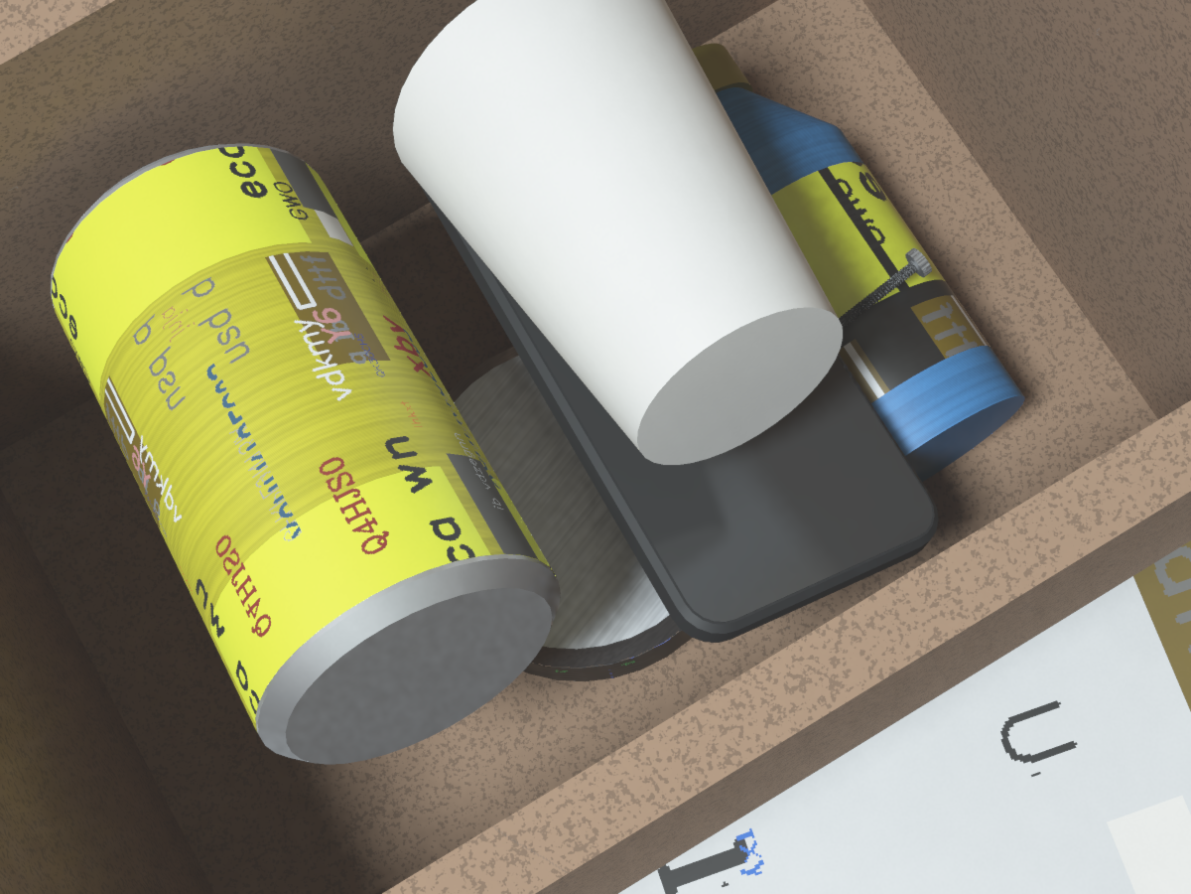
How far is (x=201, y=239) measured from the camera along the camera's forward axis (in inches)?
15.81

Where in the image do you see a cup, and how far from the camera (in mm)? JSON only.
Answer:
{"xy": [620, 216], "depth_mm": 385}

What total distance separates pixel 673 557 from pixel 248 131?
14.0 centimetres

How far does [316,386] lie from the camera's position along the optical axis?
0.384m

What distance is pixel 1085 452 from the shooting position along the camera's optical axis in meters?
0.516

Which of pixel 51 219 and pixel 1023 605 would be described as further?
pixel 51 219

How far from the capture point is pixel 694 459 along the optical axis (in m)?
0.411

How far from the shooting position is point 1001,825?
0.497 meters

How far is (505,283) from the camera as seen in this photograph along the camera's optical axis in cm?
41.3

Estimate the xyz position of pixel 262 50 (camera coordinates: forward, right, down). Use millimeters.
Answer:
(425, -72, -86)

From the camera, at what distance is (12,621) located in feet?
1.512

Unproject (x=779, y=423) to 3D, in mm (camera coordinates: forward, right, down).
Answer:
(447, 42, -5)

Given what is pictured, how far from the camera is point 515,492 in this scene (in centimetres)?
48.6

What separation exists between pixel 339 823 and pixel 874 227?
0.665 feet

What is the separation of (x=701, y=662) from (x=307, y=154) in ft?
0.534

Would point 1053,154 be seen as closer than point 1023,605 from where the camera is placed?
No

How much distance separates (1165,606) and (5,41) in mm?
315
